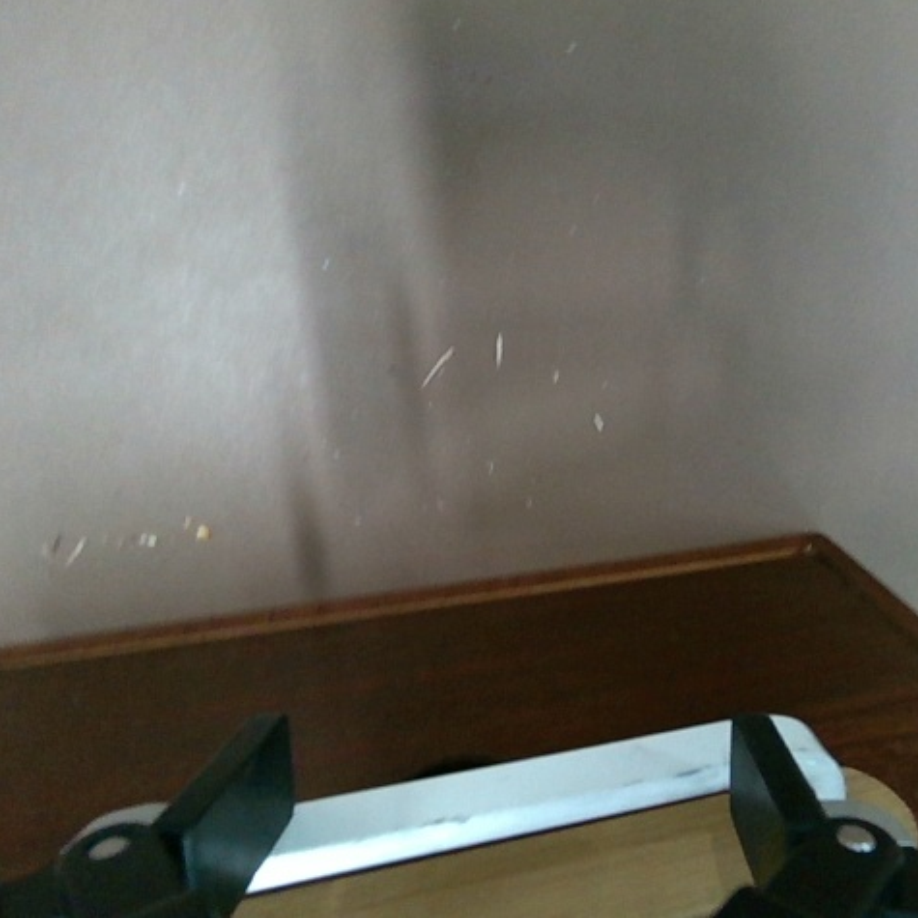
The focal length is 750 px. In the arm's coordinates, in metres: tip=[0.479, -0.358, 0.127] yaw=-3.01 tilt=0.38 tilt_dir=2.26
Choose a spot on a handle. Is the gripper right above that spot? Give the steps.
Handle: at (515, 804)
Going straight down, the gripper lands at: (456, 489)
Offset right in the image ≈ -0.001 m
Offset up in the image ≈ -0.013 m
Image right, in the arm's axes = (cos(yaw), sin(yaw)) = (cos(-3.01), sin(-3.01)) = (-0.991, -0.131)
Image up, in the arm's axes = (-sin(yaw), cos(yaw)) = (0.131, -0.991)
Move = offset right · image right + offset up · image up = -0.001 · (-0.991, -0.131) + (-0.013) · (0.131, -0.991) = (-0.001, 0.013) m
Target = tip + move = (0.479, -0.358) + (-0.001, 0.013) = (0.478, -0.345) m
Distance to move = √((-0.001)² + 0.013²) = 0.013 m
Lined up (within 0.02 m)? 0.013 < 0.02, so yes
